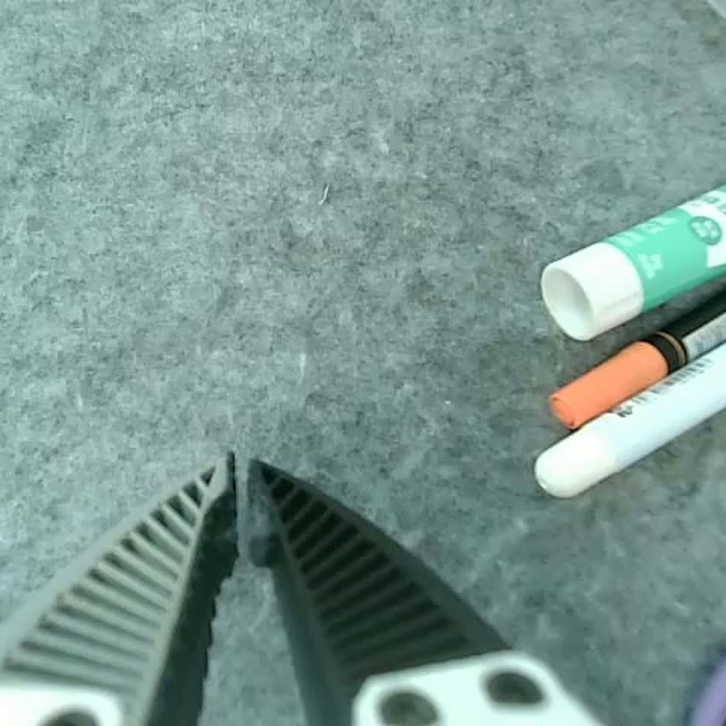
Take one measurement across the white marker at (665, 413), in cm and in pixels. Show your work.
Real size ≈ 1.2 cm
Edge pixels: (650, 387), (679, 435)
Apparent size = √((679 - 650)² + (435 - 387)²) = 56 px
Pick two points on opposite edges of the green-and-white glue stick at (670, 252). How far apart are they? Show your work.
Real size ≈ 1.8 cm
Edge pixels: (654, 218), (687, 289)
Apparent size = √((687 - 654)² + (289 - 218)²) = 78 px
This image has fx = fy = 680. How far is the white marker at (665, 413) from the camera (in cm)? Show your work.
Depth = focal length × real size / apparent size = 680 × 1.2 / 56 = 14.6 cm
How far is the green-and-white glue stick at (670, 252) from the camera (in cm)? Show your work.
Depth = focal length × real size / apparent size = 680 × 1.8 / 78 = 15.7 cm
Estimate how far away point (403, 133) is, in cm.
18.1
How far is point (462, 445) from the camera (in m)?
0.157
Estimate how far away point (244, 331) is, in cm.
16.4
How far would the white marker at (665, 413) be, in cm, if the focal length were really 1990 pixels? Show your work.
Depth = focal length × real size / apparent size = 1990 × 1.2 / 56 = 42.6 cm
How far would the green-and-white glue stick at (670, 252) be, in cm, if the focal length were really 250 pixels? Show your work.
Depth = focal length × real size / apparent size = 250 × 1.8 / 78 = 5.8 cm
